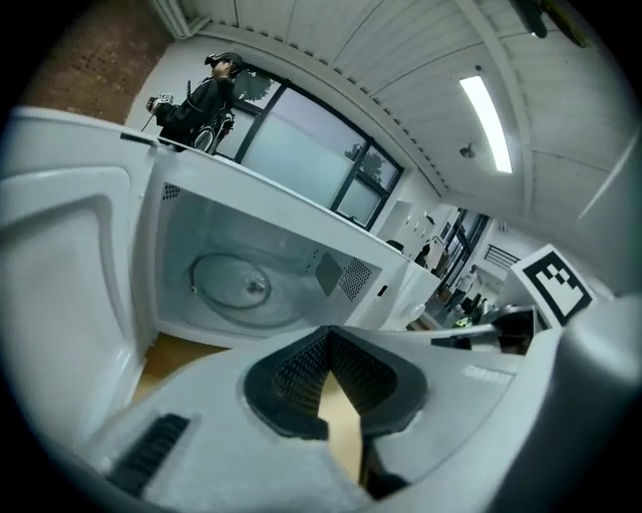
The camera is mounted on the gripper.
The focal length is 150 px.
When point [257, 129] and point [433, 146] are compared by camera distance, the farther is point [433, 146].
The range from the camera to point [361, 217] is 2.8 metres.
Measured from the camera, the closer of point [187, 264] and point [310, 272] is point [187, 264].
